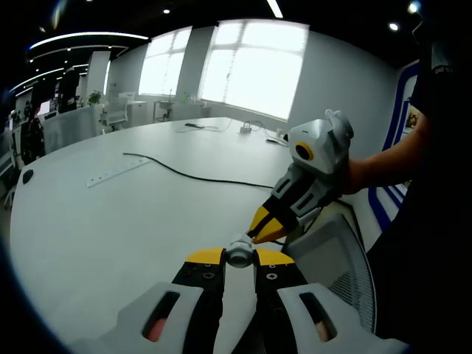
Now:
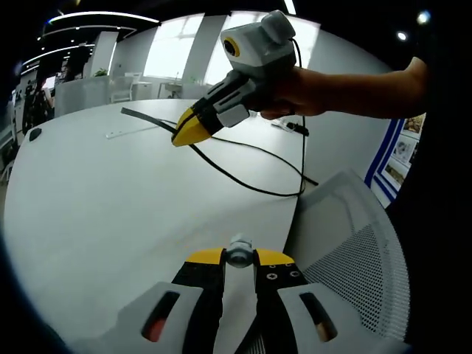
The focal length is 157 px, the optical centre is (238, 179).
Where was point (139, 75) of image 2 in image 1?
[132, 95]
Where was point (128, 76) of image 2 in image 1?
[122, 97]
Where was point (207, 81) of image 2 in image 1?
[201, 96]
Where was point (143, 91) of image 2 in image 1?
[138, 111]
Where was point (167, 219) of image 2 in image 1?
[137, 289]
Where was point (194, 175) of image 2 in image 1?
[165, 234]
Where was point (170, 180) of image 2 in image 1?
[141, 243]
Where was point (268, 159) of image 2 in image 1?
[254, 195]
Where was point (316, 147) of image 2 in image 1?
hidden
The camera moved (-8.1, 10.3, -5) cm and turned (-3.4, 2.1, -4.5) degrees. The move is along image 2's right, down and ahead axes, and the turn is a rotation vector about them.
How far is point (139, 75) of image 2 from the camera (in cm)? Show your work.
Same point in image 1: (132, 95)
Lens distortion: too large to triangulate
Estimated depth ≈ 241.9 cm
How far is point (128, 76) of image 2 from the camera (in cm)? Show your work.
Same point in image 1: (122, 97)
Lens distortion: too large to triangulate
Estimated depth ≈ 218.9 cm
